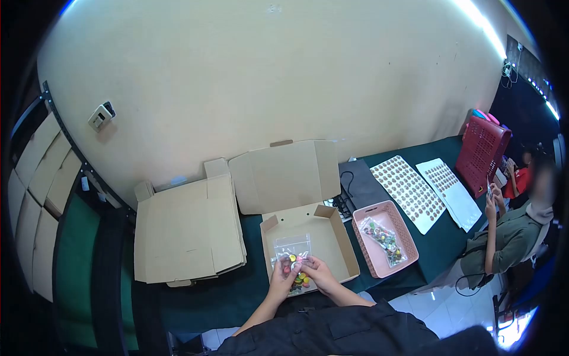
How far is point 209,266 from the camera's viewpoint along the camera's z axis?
0.480 metres

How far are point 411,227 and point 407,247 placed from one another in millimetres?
116

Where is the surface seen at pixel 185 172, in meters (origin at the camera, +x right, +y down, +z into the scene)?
(-0.468, -0.039, 0.737)

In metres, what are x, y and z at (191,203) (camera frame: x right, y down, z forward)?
(-0.381, 0.089, 0.641)

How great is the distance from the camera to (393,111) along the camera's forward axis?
32.21 inches

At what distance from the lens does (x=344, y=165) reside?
38.42 inches

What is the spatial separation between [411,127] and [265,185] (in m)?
0.953

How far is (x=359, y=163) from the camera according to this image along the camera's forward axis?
0.985 metres

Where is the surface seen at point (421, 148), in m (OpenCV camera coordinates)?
(0.998, -0.239, 1.069)

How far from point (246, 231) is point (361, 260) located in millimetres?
521

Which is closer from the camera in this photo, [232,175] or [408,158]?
[232,175]

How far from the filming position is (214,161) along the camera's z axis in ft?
2.396

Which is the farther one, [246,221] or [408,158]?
[408,158]

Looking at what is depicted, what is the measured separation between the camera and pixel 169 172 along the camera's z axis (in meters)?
0.717

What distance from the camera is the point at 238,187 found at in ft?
2.592

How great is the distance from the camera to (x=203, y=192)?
0.675m

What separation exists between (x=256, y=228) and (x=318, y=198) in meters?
0.321

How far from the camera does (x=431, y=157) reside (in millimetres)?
1036

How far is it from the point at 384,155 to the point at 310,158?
22.07 inches

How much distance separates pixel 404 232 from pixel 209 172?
0.907 meters
